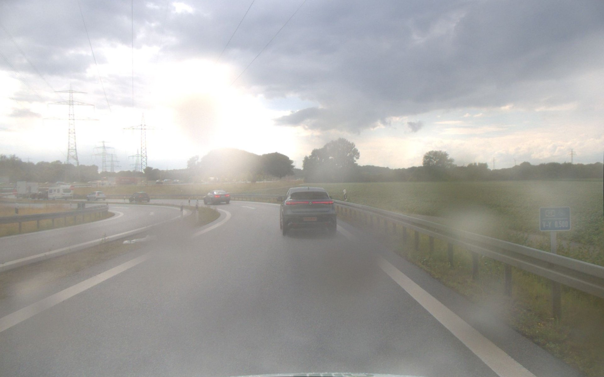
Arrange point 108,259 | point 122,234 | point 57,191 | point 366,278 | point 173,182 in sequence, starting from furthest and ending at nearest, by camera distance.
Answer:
1. point 57,191
2. point 173,182
3. point 122,234
4. point 108,259
5. point 366,278

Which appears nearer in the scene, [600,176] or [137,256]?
[600,176]

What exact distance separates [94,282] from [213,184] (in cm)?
1713

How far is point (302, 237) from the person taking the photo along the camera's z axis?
15288 mm

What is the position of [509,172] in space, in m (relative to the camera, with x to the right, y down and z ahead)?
(3.02, -0.19, 7.56)

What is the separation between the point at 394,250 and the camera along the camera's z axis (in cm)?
1196

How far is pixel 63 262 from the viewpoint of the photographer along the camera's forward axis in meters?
11.2

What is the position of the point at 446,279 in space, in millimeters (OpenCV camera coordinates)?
(2341, 1502, 8517)

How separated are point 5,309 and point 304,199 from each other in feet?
32.4

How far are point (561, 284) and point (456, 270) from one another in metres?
3.37

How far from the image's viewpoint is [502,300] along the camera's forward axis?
23.3 feet

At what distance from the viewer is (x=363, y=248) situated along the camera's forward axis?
12514 millimetres

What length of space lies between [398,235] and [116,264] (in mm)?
8424

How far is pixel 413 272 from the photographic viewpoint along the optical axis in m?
8.95

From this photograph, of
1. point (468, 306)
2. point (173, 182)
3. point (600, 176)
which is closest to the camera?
point (468, 306)

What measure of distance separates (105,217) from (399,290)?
3836 centimetres

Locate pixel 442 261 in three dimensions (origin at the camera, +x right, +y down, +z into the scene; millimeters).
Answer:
(2841, 1513, 10625)

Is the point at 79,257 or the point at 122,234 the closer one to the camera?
the point at 79,257

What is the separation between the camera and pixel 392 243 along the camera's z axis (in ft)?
43.7

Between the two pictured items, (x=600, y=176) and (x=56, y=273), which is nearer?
(x=600, y=176)

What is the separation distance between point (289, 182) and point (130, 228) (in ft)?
31.9

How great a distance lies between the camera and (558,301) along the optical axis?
6.01m

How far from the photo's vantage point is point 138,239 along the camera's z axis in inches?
615
